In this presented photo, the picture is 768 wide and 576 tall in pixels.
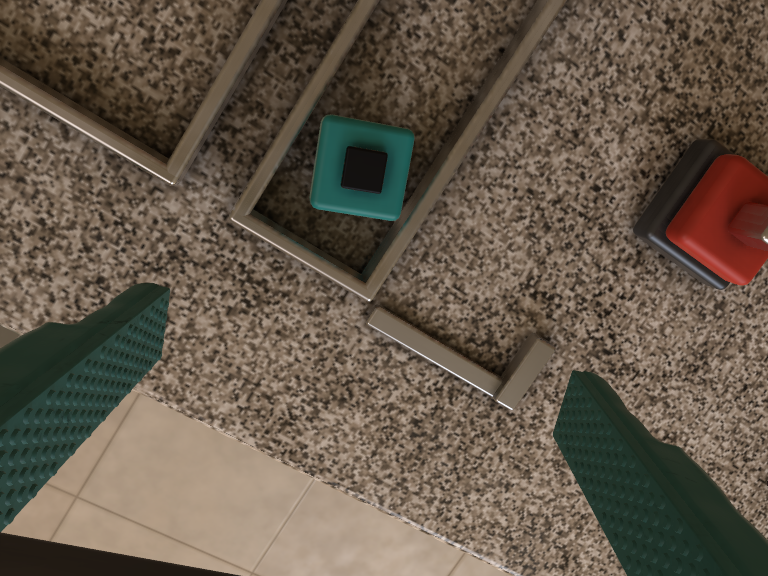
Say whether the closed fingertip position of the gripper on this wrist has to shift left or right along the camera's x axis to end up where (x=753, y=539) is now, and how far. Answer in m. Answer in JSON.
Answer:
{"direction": "right", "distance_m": 0.078}

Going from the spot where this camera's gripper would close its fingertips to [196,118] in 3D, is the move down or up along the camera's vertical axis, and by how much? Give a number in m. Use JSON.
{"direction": "up", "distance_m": 0.136}

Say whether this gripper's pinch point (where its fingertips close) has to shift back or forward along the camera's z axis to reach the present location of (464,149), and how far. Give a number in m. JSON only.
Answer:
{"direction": "forward", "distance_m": 0.252}

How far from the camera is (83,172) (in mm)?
452

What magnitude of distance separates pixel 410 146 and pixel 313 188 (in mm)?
72

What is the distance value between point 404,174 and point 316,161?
2.38 inches

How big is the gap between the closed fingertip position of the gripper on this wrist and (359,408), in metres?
0.33

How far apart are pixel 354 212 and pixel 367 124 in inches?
2.34

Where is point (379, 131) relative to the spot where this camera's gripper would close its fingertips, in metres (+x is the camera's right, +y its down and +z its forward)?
(0.002, -0.129, 0.225)

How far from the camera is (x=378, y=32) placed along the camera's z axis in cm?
45.9

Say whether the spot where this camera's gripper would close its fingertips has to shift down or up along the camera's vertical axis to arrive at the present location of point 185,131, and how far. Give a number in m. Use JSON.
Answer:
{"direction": "up", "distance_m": 0.128}

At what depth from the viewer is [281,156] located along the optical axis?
1.448ft

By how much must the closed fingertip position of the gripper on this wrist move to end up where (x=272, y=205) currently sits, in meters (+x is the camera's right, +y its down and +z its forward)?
(-0.077, -0.085, 0.271)

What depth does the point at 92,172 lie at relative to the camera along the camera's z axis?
453 mm

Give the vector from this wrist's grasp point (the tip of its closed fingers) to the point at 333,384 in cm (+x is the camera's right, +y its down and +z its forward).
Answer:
(-3.5, 5.4, 31.4)

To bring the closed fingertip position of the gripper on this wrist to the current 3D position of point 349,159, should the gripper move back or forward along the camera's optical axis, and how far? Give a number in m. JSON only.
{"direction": "forward", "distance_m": 0.220}

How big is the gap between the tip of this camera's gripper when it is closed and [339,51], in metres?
0.29

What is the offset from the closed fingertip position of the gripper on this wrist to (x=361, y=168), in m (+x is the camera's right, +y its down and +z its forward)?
(-0.010, -0.103, 0.223)

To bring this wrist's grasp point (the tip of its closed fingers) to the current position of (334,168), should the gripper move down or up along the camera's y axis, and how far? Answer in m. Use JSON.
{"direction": "up", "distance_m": 0.104}

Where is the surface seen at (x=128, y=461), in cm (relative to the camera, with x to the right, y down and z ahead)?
(-57.6, 39.1, 145.8)
